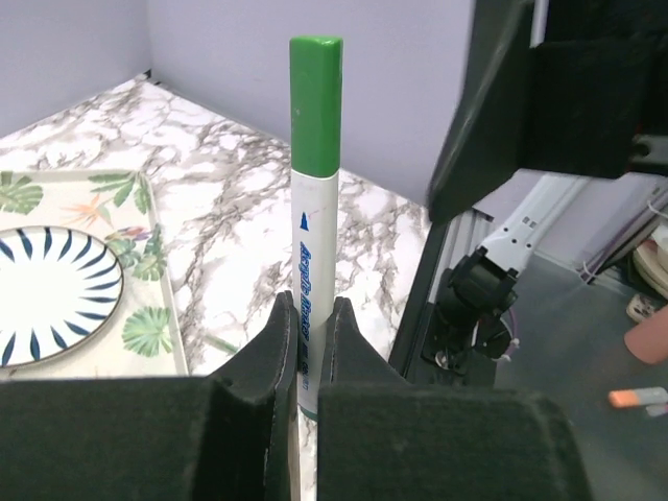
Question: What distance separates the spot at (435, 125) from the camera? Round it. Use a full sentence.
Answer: From the lens, the spot at (435, 125) is about 0.78 metres away.

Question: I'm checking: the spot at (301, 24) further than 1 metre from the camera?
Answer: No.

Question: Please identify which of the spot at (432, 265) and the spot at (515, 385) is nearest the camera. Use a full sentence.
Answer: Of the spot at (432, 265) and the spot at (515, 385), the lower depth value goes to the spot at (515, 385).

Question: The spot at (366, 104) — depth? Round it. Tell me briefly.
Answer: The depth of the spot at (366, 104) is 0.80 metres.

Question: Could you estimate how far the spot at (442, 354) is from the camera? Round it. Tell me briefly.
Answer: The camera depth at the spot at (442, 354) is 0.60 metres.

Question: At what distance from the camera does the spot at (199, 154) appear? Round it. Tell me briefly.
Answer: The camera depth at the spot at (199, 154) is 0.76 metres.

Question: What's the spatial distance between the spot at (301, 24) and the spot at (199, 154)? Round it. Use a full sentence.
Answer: From the spot at (301, 24) to the spot at (199, 154) it is 0.30 metres.

